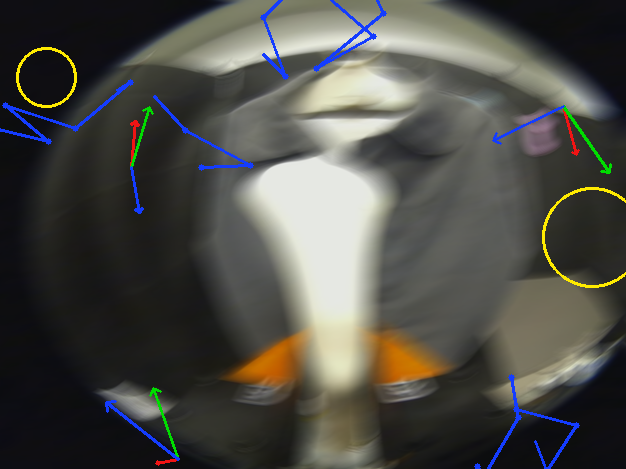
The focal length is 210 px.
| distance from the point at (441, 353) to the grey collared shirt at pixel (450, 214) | 274 millimetres. |
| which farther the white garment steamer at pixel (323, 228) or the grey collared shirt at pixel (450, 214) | The grey collared shirt. |
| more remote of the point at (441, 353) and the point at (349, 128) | The point at (441, 353). |
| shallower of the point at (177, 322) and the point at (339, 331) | The point at (339, 331). |
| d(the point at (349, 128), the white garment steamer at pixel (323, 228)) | 187 millimetres. |
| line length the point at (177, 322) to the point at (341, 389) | 889 millimetres. |
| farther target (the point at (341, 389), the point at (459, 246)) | The point at (459, 246). |
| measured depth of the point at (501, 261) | 194 millimetres. |
